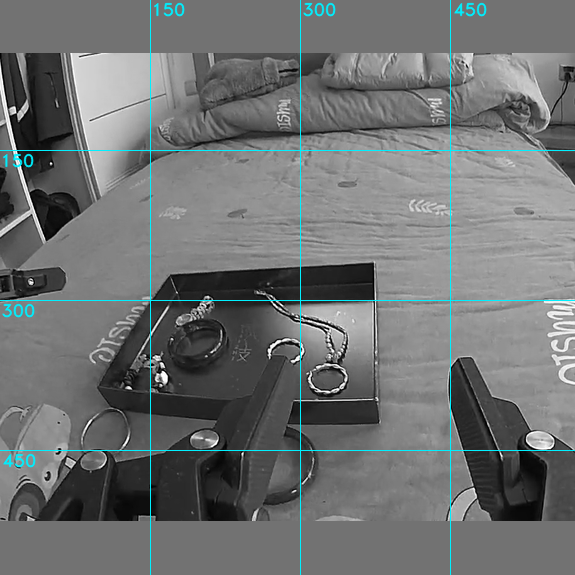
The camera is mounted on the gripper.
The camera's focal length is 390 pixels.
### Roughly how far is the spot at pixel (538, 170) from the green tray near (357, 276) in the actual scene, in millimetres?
693 mm.

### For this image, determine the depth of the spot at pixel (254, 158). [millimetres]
1158 mm.

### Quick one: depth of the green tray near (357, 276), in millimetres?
496 mm.

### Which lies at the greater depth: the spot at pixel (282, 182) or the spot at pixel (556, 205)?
The spot at pixel (282, 182).

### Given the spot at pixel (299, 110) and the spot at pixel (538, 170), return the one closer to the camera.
The spot at pixel (538, 170).

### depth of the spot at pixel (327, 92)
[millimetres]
1268 mm.

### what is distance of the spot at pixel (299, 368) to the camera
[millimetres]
402 mm.

